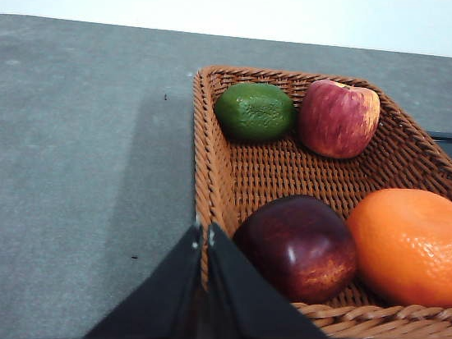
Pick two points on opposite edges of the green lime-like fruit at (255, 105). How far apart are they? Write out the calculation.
True size ≈ 5.8 cm
Endpoints: (255, 83), (255, 143)
Size in the image = 143 - 83 = 60 px
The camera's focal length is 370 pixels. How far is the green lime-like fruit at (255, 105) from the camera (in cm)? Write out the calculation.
Distance from the camera = focal length · true size / size in the image = 370 · 5.8 / 60 = 35.8 cm
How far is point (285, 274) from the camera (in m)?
0.189
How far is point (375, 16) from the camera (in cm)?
70.6
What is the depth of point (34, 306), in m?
0.219
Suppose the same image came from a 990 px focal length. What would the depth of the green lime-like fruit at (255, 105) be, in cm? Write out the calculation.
Distance from the camera = focal length · true size / size in the image = 990 · 5.8 / 60 = 95.7 cm
